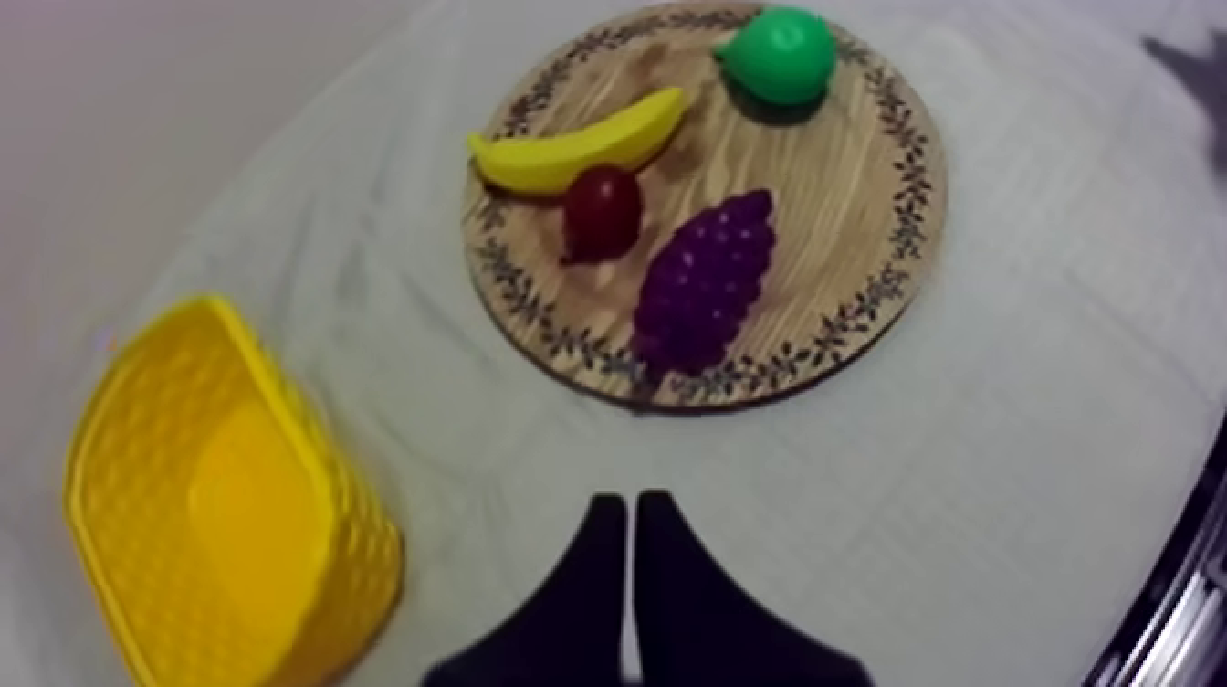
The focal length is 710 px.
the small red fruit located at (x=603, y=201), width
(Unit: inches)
Best guess: 1.9 inches.
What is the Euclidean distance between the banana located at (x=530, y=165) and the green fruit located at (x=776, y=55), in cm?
It's about 18.0 centimetres.
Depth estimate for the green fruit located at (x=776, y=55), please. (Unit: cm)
Roughly 43.0 centimetres from the viewpoint.
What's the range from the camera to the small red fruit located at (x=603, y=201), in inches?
The depth is 16.5 inches.
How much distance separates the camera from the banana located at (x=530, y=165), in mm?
It's 454 millimetres away.
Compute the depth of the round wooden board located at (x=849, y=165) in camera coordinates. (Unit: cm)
The round wooden board located at (x=849, y=165) sits about 43.4 centimetres away.
